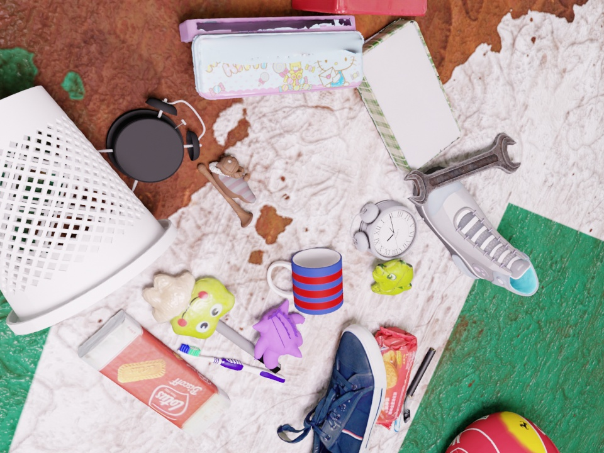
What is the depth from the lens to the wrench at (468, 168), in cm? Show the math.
Opposite edges: (405, 180), (514, 141)
Physical span across the line of sight ≈ 18.5 cm
Span in the image = √((514 - 405)² + (180 - 141)²) = 116 px
Focal length ≈ 580 px
Depth = focal length × physical span / span in the image = 580 × 18.5 / 116 = 92.5 cm
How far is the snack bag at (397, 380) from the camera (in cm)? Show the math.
Opposite edges: (388, 327), (390, 428)
Physical span across the line of sight ≈ 17.6 cm
Span in the image = √((390 - 388)² + (428 - 327)²) = 101 px
Depth = focal length × physical span / span in the image = 580 × 17.6 / 101 = 101.1 cm
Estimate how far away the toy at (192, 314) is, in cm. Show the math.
Opposite edges: (143, 297), (235, 297)
Physical span across the line of sight ≈ 12.5 cm
Span in the image = 235 - 143 = 92 px
Depth = focal length × physical span / span in the image = 580 × 12.5 / 92 = 78.8 cm
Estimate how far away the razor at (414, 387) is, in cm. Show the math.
Opposite edges: (430, 347), (403, 419)
Physical span across the line of sight ≈ 14.5 cm
Span in the image = √((430 - 403)² + (419 - 347)²) = 77 px
Depth = focal length × physical span / span in the image = 580 × 14.5 / 77 = 109.2 cm
